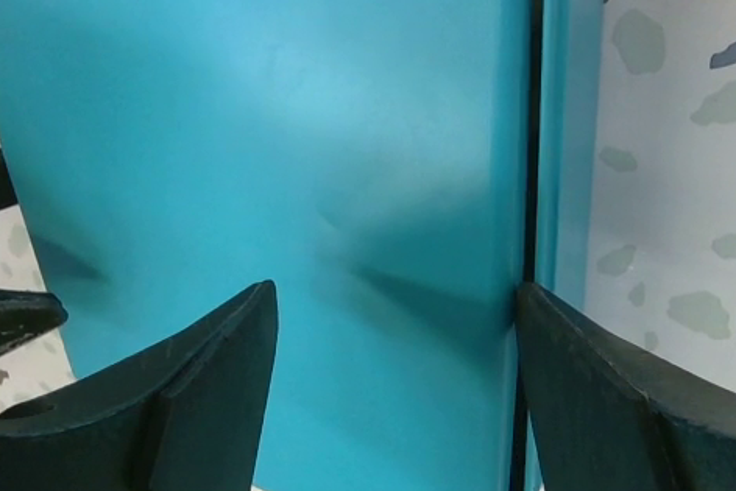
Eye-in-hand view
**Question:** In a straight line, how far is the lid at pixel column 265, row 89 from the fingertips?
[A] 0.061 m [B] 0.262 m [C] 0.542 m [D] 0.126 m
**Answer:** A

